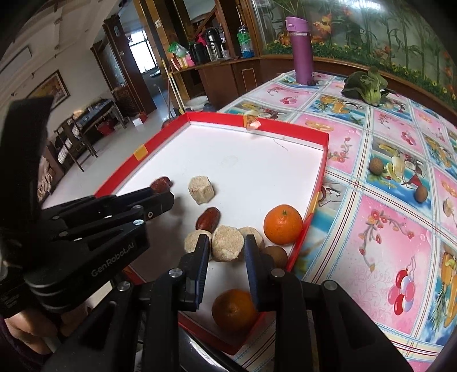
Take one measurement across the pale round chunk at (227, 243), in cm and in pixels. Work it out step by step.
Physical size ≈ 2.6 cm
Edges: (227, 261), (228, 226)
Size in the image = √((228 − 227)² + (261 − 226)²) = 35 px
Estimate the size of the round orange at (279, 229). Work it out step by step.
Physical size ≈ 3.2 cm
Edges: (271, 241), (294, 208)
Size in the image = √((294 − 271)² + (241 − 208)²) = 40 px
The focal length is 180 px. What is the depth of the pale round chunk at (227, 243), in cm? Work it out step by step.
Distance = focal length × physical size / size in the image = 180 × 2.6 / 35 = 13.4 cm
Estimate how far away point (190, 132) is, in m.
0.309
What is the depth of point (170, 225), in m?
0.183
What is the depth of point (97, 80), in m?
2.867
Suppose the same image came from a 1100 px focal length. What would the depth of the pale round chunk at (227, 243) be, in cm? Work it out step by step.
Distance = focal length × physical size / size in the image = 1100 × 2.6 / 35 = 81.7 cm
